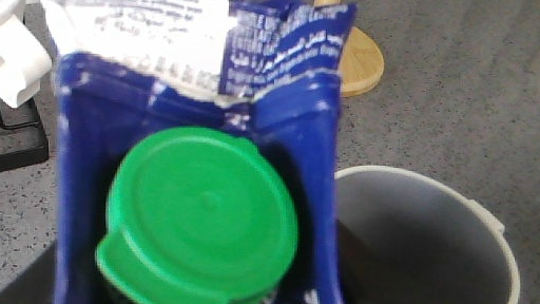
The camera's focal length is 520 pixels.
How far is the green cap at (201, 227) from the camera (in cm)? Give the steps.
Real span ≈ 3.0 cm
Edge pixels: (119, 168), (277, 283)
Apparent span = √((277 − 119)² + (283 − 168)²) = 195 px
Depth = focal length × real span / apparent span = 520 × 3.0 / 195 = 8.0 cm
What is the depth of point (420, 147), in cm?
39.9
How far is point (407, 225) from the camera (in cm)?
24.5
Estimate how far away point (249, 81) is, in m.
0.098
